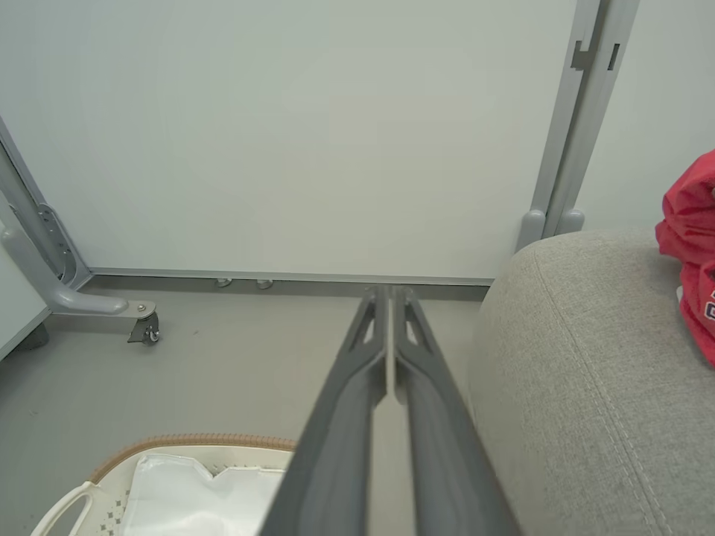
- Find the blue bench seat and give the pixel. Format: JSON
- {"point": null}
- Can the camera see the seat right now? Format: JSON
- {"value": true}
